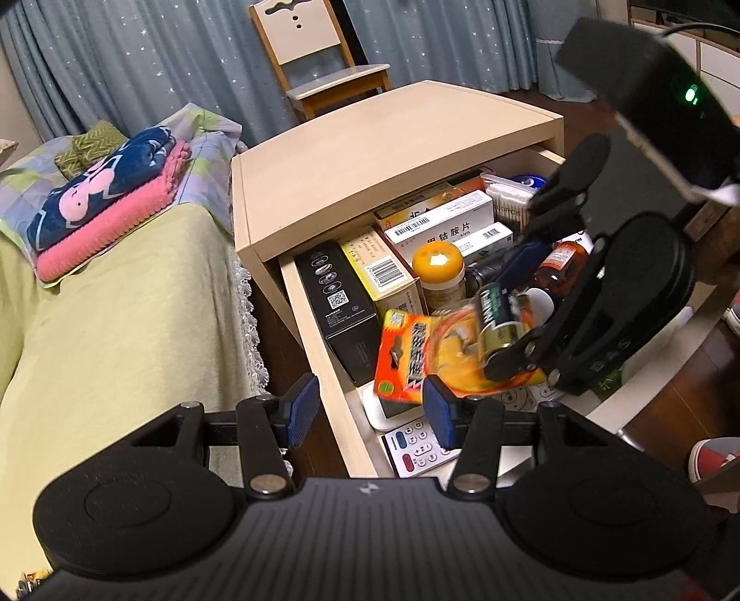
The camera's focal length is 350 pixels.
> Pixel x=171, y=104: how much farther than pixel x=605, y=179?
~38.4 inches.
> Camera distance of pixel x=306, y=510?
~2.1 inches.
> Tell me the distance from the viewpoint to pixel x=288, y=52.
~43.7 inches.
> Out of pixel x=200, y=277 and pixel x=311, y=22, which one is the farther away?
Pixel x=311, y=22.
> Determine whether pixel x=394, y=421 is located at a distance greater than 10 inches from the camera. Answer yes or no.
No.
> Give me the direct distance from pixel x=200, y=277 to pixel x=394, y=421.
~15.2 inches.
